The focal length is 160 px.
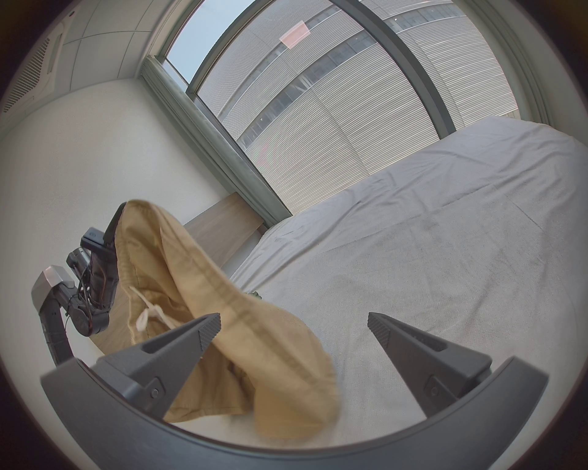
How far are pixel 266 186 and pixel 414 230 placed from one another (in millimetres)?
1164

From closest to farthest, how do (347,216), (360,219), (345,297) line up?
1. (345,297)
2. (360,219)
3. (347,216)

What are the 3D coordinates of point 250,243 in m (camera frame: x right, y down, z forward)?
(-0.381, 0.067, 1.374)

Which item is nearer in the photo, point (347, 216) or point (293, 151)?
point (347, 216)

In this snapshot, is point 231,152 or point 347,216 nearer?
point 347,216

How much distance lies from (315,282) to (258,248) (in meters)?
0.79

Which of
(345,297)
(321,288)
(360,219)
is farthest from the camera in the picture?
(360,219)

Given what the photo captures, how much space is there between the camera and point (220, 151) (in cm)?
114.6

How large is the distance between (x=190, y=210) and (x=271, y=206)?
65.6 centimetres

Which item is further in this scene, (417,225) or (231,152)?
(231,152)

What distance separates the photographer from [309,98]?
889 millimetres

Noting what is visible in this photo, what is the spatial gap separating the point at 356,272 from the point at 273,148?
3.863 ft

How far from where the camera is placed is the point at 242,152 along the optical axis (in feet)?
4.21

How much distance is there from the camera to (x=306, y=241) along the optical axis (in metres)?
0.72

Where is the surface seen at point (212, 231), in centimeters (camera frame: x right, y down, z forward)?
(-58.7, -2.9, 108.5)

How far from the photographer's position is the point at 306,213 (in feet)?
3.71

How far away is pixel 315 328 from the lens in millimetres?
318

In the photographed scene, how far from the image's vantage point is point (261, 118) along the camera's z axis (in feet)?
3.55

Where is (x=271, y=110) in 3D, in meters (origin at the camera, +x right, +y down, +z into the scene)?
(-0.172, -0.964, 1.018)

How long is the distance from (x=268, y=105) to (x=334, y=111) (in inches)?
20.03

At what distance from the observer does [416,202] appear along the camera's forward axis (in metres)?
0.41

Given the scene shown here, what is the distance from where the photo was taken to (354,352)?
220mm

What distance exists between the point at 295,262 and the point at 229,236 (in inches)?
29.33
